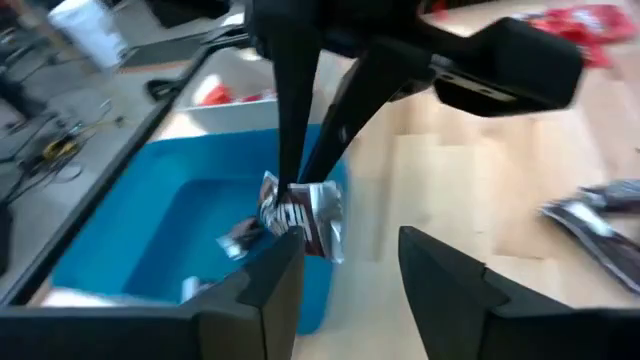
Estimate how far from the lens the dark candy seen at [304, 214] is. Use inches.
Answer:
5.2 inches.
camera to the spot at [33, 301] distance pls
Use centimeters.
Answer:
37.5 centimeters.
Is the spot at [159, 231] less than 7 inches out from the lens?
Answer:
Nope.
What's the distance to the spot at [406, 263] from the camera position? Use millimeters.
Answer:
96 millimeters.
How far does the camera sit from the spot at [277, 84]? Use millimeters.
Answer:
126 millimeters.
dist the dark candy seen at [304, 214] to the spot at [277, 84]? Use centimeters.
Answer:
5.2 centimeters.
